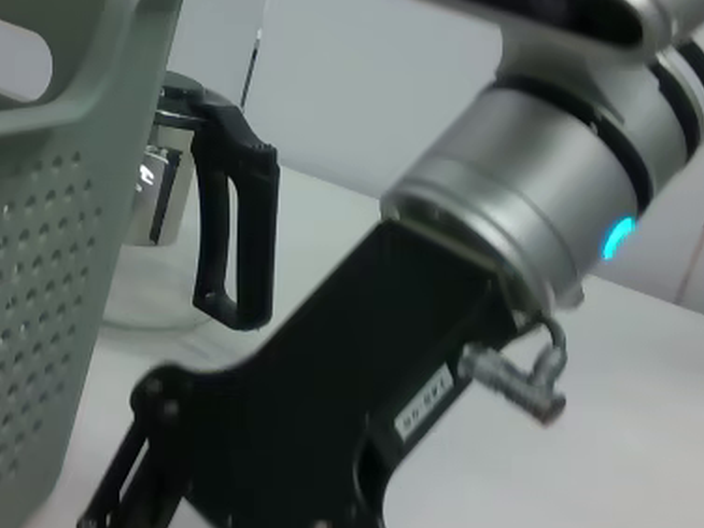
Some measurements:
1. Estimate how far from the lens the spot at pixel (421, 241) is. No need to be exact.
0.31 meters.
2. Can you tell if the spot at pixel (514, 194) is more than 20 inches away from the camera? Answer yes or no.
No.
